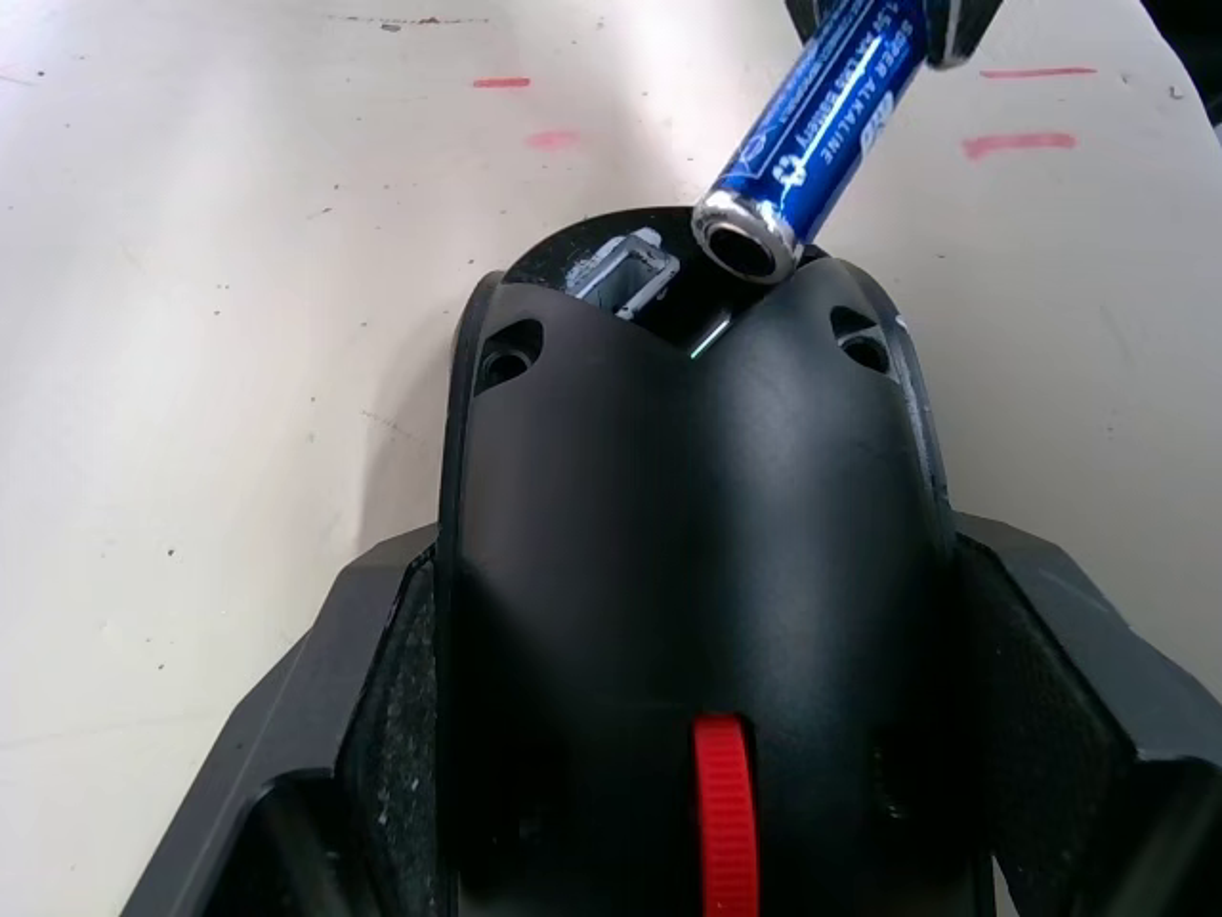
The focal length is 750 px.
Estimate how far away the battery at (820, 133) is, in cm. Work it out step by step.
Physical size ≈ 1.3 cm
Opposite edges: (769, 101), (860, 158)
Size in the image = √((860 - 769)² + (158 - 101)²) = 107 px
Distance from the camera = focal length × physical size / size in the image = 750 × 1.3 / 107 = 9.1 cm
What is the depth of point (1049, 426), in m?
0.110
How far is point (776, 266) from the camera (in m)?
0.091
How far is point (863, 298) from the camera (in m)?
0.091
